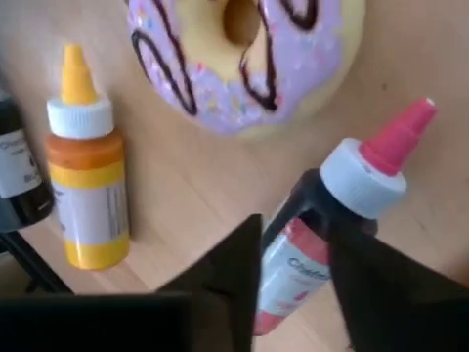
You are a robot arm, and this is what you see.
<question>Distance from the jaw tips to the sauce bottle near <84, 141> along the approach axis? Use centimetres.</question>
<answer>5.0 centimeters</answer>
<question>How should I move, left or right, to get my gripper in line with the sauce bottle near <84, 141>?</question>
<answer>left</answer>
